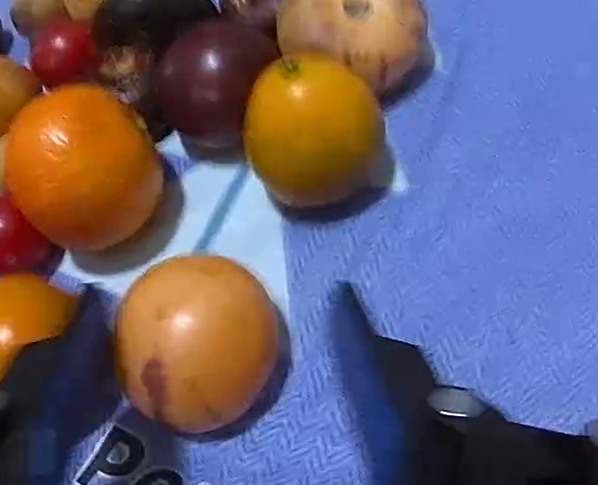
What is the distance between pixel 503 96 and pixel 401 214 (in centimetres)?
5.4

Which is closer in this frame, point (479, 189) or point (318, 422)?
point (318, 422)

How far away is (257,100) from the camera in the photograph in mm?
134

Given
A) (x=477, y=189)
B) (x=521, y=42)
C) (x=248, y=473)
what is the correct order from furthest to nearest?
(x=521, y=42)
(x=477, y=189)
(x=248, y=473)

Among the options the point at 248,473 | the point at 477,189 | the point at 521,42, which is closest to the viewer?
the point at 248,473

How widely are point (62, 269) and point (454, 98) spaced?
134 millimetres

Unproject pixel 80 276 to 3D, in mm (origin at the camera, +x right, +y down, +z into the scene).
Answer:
(-65, 12, 158)

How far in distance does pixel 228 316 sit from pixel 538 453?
0.066 meters

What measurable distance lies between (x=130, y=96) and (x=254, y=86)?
45mm

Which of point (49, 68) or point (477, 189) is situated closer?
point (477, 189)

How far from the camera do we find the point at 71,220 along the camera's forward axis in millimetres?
134

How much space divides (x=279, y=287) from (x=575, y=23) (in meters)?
0.139

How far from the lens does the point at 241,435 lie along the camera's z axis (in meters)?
0.124

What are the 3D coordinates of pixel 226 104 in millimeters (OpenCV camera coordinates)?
(-20, -39, 150)

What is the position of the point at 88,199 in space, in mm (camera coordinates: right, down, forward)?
(-53, -10, 132)

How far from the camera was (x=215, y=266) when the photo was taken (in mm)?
119

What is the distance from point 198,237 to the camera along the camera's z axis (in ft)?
0.515

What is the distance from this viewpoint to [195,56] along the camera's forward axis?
15.0 centimetres

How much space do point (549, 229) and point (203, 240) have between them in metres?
0.096

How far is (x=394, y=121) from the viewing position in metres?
0.164

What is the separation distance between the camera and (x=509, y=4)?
18.1 centimetres

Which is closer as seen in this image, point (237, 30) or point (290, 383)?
point (290, 383)

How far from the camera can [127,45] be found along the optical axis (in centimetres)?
18.0
